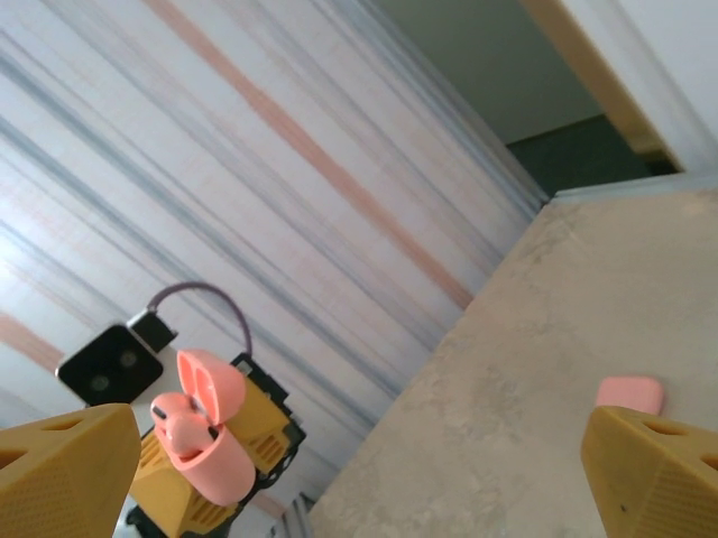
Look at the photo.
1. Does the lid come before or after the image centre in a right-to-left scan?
after
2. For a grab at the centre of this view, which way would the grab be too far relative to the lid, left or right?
right
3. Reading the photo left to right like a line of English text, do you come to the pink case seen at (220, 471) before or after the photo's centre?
before
